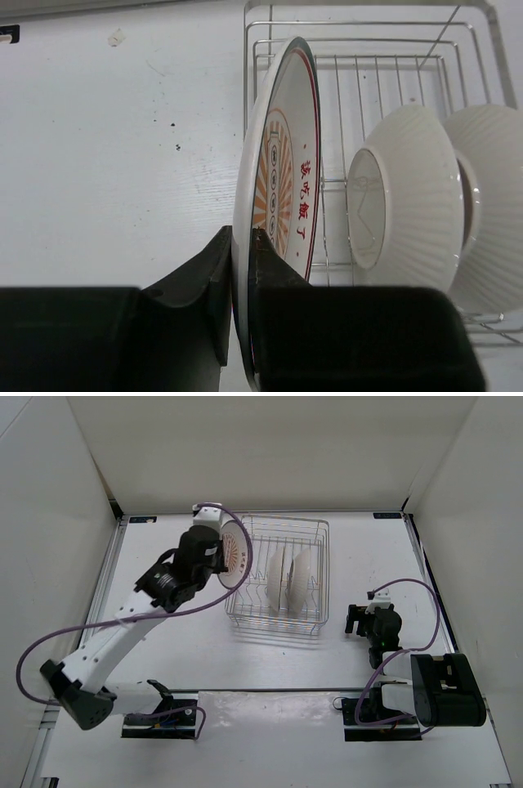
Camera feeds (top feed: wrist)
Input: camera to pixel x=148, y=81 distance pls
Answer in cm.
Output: approximately 49.1 cm
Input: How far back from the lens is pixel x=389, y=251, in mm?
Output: approximately 277 mm
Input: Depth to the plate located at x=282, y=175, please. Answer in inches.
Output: approximately 8.0 in
